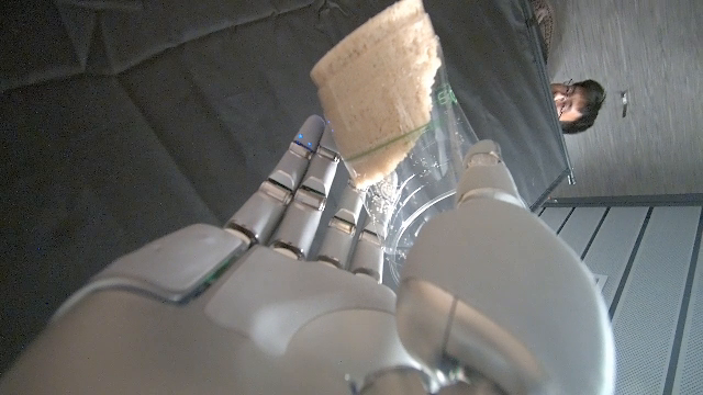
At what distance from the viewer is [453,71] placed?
28.34 inches

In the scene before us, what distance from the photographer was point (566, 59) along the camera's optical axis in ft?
5.39

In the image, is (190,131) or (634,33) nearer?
(190,131)

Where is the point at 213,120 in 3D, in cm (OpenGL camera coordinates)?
(-25.5, 14.3, -43.8)

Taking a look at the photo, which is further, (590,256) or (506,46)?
(590,256)

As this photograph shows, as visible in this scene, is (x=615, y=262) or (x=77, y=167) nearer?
(x=77, y=167)

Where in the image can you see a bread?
(374,92)

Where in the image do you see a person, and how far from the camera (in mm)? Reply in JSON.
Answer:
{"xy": [571, 104], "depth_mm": 1098}

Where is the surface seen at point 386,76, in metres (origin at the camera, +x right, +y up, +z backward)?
(0.012, 0.047, -0.094)

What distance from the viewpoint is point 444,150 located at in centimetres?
10.2

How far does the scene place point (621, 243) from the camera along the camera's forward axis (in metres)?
1.57

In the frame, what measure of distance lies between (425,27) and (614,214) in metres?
2.51

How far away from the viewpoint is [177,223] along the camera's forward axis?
0.41 m

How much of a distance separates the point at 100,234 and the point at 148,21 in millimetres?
317

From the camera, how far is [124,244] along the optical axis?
1.226ft

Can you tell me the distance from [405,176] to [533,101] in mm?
1110

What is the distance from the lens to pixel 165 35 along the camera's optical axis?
1.317 ft

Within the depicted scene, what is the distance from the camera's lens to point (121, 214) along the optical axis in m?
0.37

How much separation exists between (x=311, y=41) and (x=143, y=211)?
16.86 inches
